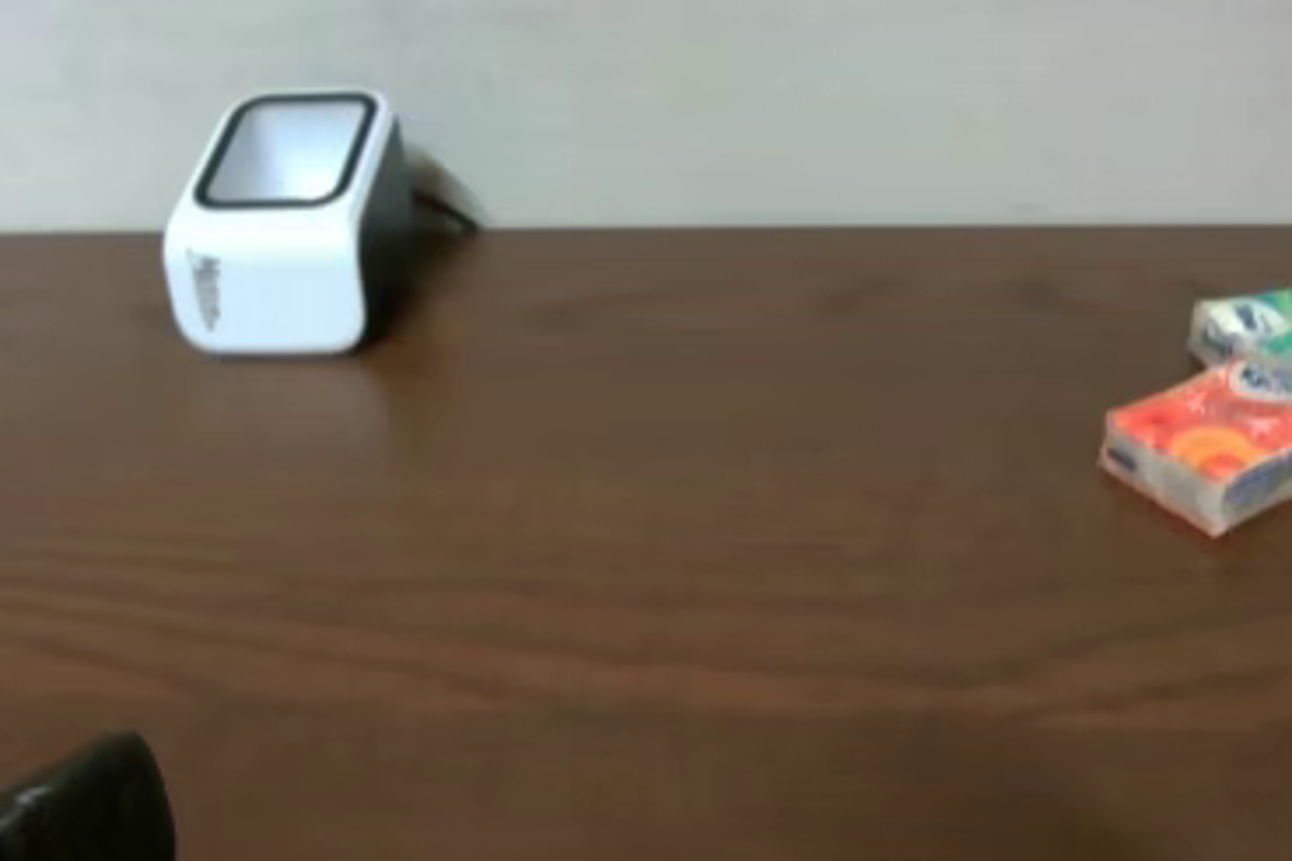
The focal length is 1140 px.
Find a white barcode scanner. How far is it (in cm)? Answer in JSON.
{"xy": [292, 218], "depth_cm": 48.4}
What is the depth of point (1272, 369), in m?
0.419
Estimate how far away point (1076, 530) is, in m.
0.385
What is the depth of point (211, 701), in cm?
33.5
